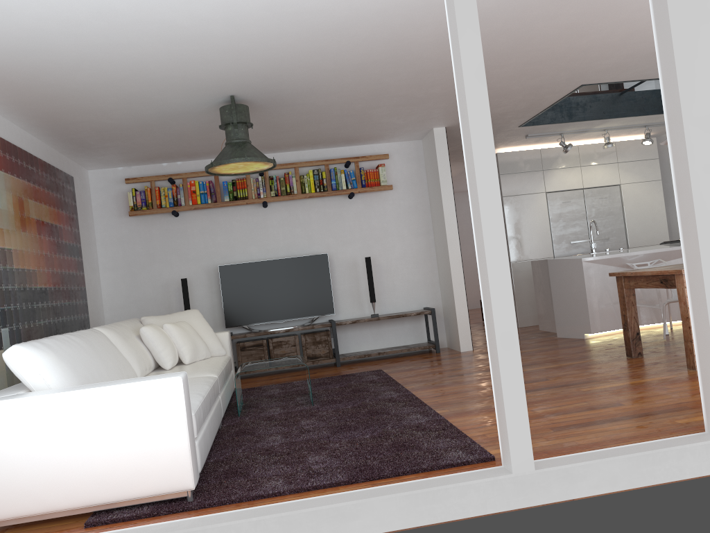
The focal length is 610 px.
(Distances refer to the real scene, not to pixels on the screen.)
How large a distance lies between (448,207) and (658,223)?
3834 mm

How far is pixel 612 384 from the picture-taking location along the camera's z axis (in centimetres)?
429

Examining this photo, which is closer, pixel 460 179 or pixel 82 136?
pixel 82 136

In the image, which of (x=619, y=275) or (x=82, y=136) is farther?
(x=82, y=136)

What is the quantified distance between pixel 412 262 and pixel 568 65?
293 centimetres

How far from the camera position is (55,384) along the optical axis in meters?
3.00

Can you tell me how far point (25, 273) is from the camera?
15.7 feet

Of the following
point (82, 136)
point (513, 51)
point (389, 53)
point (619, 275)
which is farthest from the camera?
point (82, 136)

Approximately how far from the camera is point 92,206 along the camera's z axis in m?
6.88

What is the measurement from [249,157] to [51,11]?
1.79 meters

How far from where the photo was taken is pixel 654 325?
6.89 meters

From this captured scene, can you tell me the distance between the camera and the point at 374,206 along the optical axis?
7.29m

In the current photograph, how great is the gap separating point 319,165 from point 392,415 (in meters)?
3.76

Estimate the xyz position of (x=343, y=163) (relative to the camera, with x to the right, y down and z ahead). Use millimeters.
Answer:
(-133, -1197, 7149)

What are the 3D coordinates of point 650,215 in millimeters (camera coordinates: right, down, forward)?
(4216, -728, 8787)

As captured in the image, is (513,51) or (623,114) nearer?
(513,51)

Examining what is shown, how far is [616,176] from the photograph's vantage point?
874 cm

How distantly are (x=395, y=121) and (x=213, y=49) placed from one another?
2775mm

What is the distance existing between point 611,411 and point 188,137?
446cm

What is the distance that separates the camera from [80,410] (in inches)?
109

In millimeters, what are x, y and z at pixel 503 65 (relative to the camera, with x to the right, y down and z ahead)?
(1191, -1615, 4948)

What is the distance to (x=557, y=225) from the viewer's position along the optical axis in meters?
8.62

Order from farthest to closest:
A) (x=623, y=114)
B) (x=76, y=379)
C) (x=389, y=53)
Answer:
1. (x=623, y=114)
2. (x=389, y=53)
3. (x=76, y=379)
